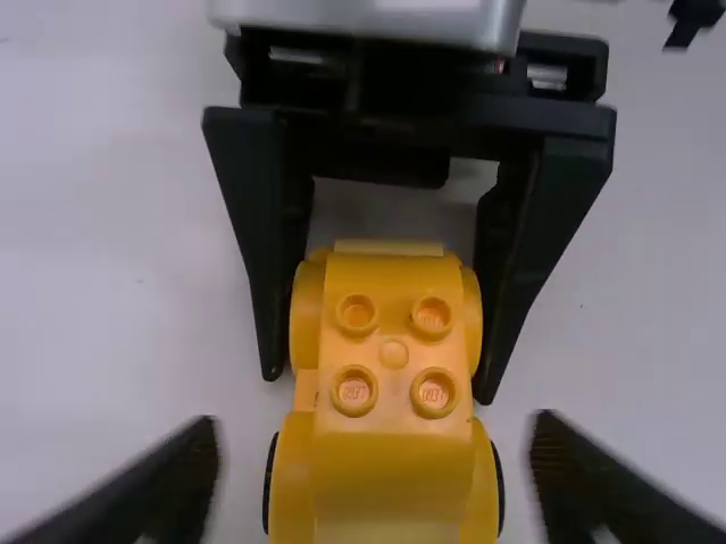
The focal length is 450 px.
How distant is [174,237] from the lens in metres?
0.174

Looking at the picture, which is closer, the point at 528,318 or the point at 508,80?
the point at 508,80

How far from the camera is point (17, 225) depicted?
176 mm

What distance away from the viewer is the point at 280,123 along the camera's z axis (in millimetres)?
118

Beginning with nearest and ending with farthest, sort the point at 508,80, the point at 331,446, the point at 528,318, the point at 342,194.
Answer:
the point at 331,446
the point at 508,80
the point at 528,318
the point at 342,194

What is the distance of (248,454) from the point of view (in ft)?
0.457

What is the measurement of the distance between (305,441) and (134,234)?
0.377ft

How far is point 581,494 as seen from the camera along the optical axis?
6.9 cm

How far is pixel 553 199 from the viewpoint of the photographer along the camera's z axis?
4.54 inches

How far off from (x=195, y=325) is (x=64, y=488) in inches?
2.39

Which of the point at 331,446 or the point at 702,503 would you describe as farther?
the point at 702,503

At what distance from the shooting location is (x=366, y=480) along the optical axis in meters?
0.093

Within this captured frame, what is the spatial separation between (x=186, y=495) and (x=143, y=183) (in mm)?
146

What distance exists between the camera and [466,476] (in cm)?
9.2

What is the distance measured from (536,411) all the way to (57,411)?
15.7 cm

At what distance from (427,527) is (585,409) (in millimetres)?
78

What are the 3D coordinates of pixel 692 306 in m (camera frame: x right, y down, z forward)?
(0.125, 0.013, 0.164)

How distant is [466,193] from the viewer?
0.608 feet

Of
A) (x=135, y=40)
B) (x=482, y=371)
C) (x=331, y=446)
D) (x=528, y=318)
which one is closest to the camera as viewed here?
(x=331, y=446)

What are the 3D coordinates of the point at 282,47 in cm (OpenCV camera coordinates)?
(-2.2, -6.1, 12.2)

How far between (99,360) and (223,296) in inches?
1.80

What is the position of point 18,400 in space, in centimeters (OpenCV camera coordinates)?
(-11.2, 4.2, 14.5)

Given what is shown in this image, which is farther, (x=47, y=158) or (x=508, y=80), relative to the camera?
(x=47, y=158)
